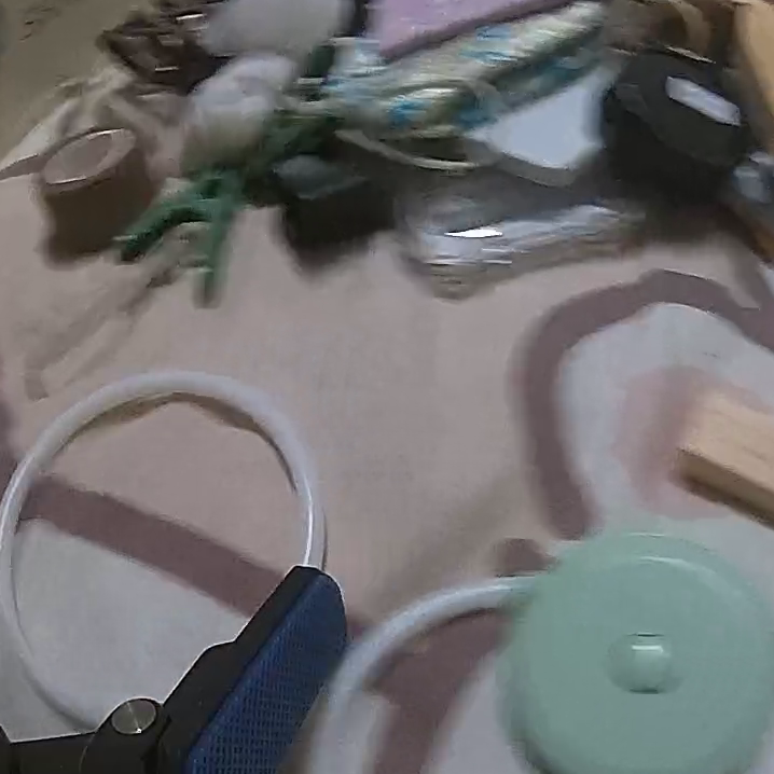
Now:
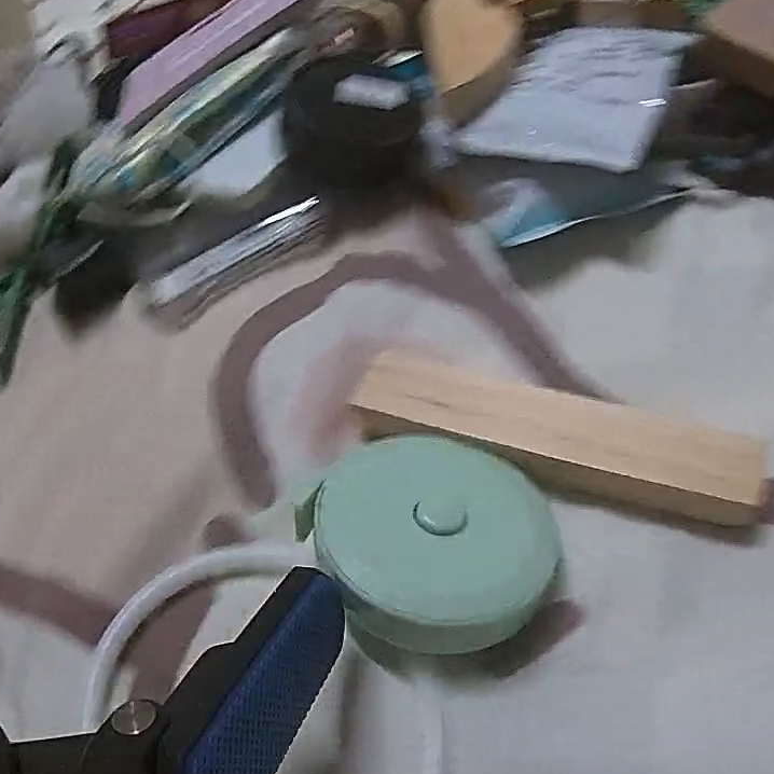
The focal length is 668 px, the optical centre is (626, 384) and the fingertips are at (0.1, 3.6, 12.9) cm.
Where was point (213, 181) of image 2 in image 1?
[516, 145]
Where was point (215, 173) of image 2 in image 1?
[515, 135]
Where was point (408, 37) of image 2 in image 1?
[710, 47]
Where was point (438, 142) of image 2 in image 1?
[757, 174]
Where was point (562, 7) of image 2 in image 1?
out of view
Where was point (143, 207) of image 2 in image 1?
[412, 146]
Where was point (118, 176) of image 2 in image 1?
[394, 104]
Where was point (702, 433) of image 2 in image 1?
out of view
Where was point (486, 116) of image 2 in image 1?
out of view
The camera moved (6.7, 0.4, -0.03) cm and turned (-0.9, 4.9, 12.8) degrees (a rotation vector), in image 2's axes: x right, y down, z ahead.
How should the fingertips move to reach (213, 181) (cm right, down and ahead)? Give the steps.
Match in image 1: (516, 145)
Lens distortion: too large to triangulate
Depth by eye ≈ 17.0 cm
Right of the camera ≈ -12.7 cm
Down from the camera ≈ -6.3 cm
Offset = (right, down, depth) - fingertips = (-12.7, -6.3, 17.0) - (0.1, 3.6, 12.9) = (-12.8, -9.9, 4.1) cm
Would closing now pinch that exact spot? no
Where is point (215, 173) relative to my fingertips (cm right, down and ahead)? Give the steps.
Match in image 1: (515, 135)
Lens distortion: too large to triangulate
Depth by eye ≈ 17.2 cm
Right of the camera ≈ -12.9 cm
Down from the camera ≈ -6.6 cm
Offset = (right, down, depth) - fingertips = (-12.9, -6.6, 17.2) - (0.1, 3.6, 12.9) = (-13.0, -10.2, 4.3) cm
Would closing now pinch that exact spot? no
